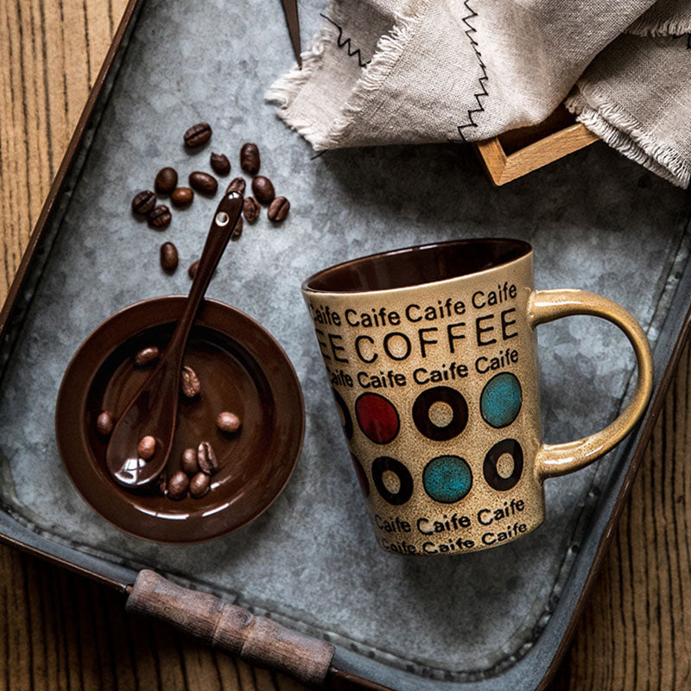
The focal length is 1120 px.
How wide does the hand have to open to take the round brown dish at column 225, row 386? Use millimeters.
Roughly 100 mm.
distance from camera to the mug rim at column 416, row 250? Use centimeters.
It's about 44.4 cm away.
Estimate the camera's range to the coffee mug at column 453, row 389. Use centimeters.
40.0 cm or so.
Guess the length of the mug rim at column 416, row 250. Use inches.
Approximately 3.6 in.
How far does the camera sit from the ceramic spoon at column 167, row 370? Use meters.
0.455 m from the camera.
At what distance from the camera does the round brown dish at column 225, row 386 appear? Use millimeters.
It's roughly 466 mm from the lens.
